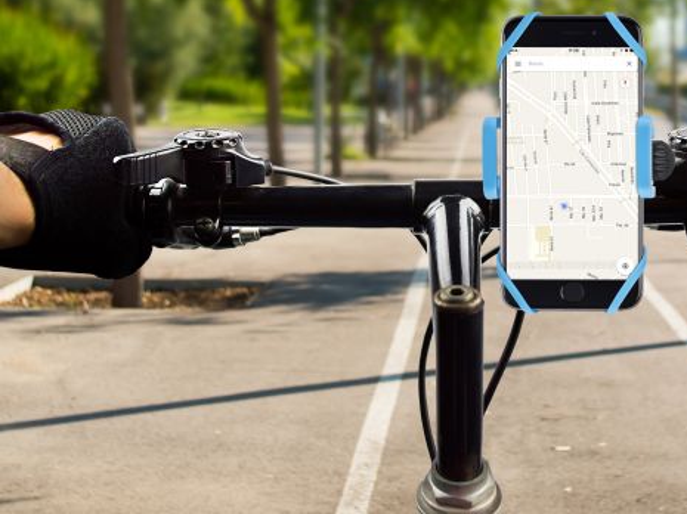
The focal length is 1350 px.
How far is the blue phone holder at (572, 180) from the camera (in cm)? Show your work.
Edge pixels: (568, 15), (568, 310)
True size ≈ 27.4 cm
Apparent size = 310 − 15 = 295 px
Depth = focal length × true size / apparent size = 1350 × 27.4 / 295 = 125.4 cm
